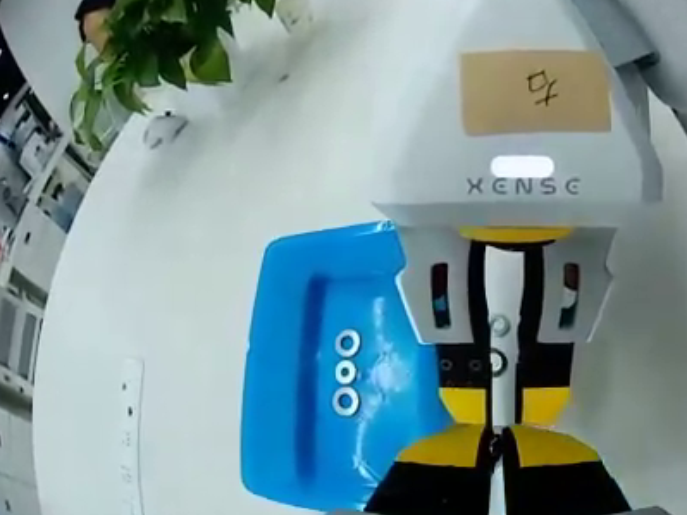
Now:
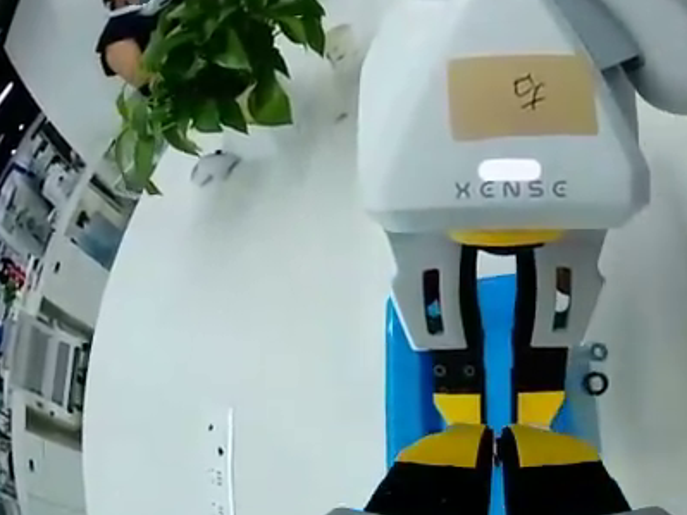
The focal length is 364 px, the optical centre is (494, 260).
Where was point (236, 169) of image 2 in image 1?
[184, 131]
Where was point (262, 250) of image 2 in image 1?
[188, 208]
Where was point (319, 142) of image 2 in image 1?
[262, 102]
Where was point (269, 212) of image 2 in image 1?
[201, 171]
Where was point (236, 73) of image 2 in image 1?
[178, 28]
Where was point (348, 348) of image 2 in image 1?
[242, 308]
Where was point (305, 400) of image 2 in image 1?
[199, 361]
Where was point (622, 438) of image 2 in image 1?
hidden
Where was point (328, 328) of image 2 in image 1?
[227, 286]
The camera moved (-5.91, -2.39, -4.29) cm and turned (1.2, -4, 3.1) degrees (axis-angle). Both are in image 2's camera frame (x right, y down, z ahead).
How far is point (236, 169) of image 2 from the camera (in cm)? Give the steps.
Same point in image 1: (184, 131)
Lens distortion: too large to triangulate
Depth by eye ≈ 50.3 cm
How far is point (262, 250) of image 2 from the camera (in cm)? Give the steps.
Same point in image 1: (188, 208)
Lens distortion: too large to triangulate
Depth by eye ≈ 39.3 cm
